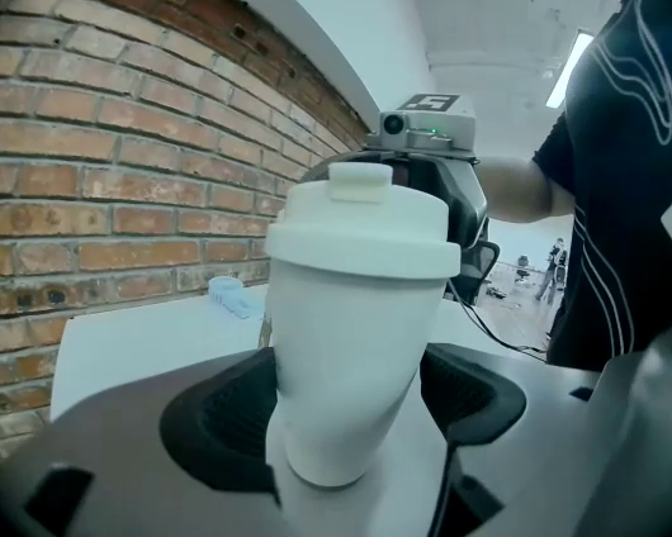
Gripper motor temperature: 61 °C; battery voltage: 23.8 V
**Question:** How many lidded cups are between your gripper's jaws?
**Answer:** There is one lidded cup between the jaws.

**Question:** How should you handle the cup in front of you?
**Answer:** Keep it upright and grip it gently.

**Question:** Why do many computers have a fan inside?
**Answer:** The fan moves air to carry heat away from the parts so they don't overheat.

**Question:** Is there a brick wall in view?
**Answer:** Yes, on the left.

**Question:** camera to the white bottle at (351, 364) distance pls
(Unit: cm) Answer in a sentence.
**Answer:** The white bottle at (351, 364) lies at roughly 5.8 cm from the camera.

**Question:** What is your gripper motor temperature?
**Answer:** 61 °C

